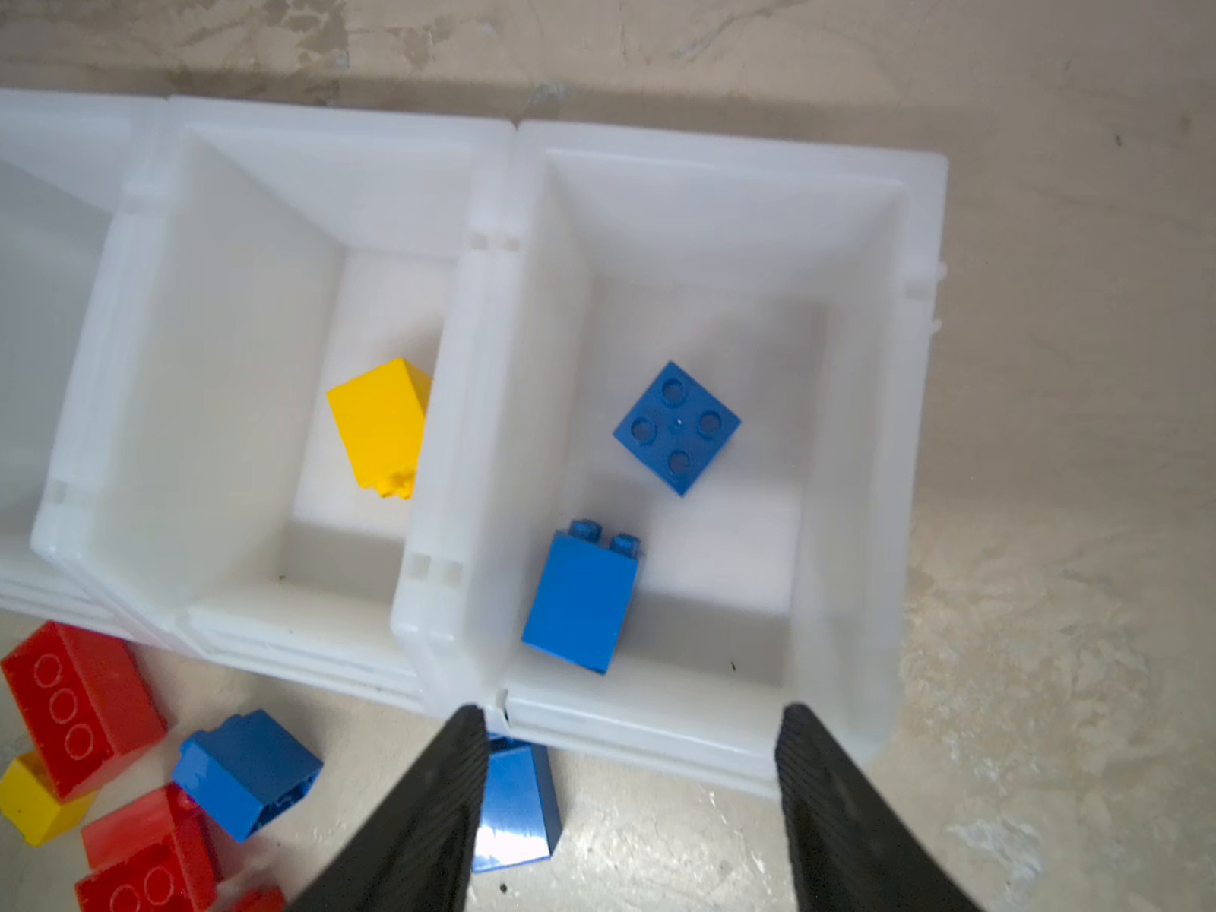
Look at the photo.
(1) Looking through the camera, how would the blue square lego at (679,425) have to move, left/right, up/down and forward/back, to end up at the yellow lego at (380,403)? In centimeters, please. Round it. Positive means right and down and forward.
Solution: [-11, -1, 2]
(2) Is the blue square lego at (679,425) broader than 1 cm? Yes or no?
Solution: Yes.
